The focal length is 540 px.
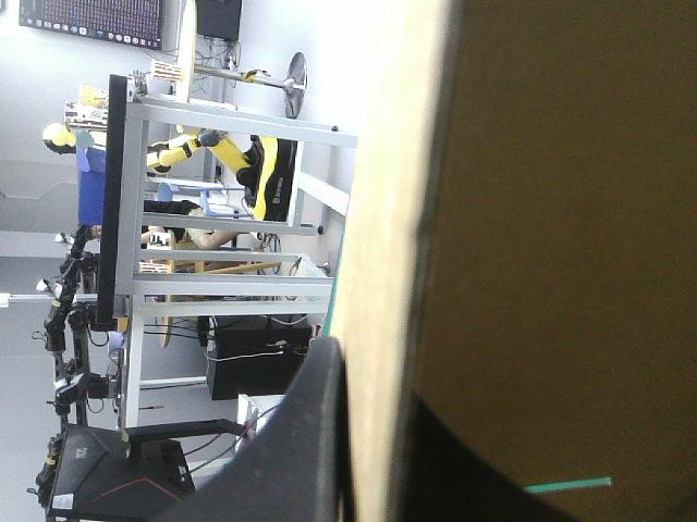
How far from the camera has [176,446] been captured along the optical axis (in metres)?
1.82

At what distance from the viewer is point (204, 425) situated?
1776mm

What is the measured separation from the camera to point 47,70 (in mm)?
4843

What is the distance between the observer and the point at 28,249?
486.2 centimetres

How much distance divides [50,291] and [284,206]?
5.135ft

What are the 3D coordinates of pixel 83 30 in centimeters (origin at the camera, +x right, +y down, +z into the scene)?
(-234.7, -183.5, 489.8)

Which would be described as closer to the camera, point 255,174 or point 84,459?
point 84,459

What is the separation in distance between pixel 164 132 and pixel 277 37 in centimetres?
108.0

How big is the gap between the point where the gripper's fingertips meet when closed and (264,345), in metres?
2.33

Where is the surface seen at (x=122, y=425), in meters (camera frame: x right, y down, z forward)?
(-0.876, 0.759, 2.148)

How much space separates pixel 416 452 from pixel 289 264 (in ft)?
10.08

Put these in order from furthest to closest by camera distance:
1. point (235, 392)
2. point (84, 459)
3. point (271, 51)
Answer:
1. point (271, 51)
2. point (235, 392)
3. point (84, 459)

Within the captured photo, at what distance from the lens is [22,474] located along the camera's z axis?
275.8cm

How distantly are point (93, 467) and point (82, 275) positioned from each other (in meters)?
0.81

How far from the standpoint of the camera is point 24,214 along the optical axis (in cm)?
489.9

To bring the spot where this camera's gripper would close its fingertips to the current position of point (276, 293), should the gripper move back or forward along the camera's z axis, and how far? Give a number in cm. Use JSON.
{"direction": "forward", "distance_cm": 188.9}

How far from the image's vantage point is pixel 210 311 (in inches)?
79.98

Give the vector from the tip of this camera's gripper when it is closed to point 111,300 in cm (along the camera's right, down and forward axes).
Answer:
(-73.6, 17.9, 159.2)

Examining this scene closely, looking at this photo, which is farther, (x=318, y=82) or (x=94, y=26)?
(x=94, y=26)

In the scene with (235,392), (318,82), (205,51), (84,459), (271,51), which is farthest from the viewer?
(205,51)

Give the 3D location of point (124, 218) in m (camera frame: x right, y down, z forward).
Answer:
(-0.677, -0.050, 1.670)

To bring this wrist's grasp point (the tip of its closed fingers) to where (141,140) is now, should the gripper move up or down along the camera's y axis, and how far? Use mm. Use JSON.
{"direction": "up", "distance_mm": 313}

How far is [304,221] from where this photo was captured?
326.7 centimetres

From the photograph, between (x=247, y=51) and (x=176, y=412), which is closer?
(x=176, y=412)

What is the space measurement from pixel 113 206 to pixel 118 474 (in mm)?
772

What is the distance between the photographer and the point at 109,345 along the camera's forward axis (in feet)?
7.29

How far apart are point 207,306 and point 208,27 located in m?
3.76
